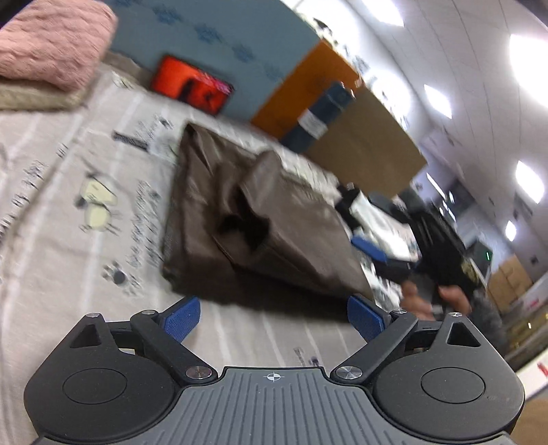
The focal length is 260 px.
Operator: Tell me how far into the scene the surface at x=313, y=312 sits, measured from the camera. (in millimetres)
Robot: 223 mm
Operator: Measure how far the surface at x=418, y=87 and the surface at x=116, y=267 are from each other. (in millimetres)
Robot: 5619 mm
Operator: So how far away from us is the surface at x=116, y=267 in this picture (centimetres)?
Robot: 14.2 cm
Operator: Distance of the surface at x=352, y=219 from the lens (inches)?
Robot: 19.7 in
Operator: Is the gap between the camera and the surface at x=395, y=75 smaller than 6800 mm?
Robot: Yes
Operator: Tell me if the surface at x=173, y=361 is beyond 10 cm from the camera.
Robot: No
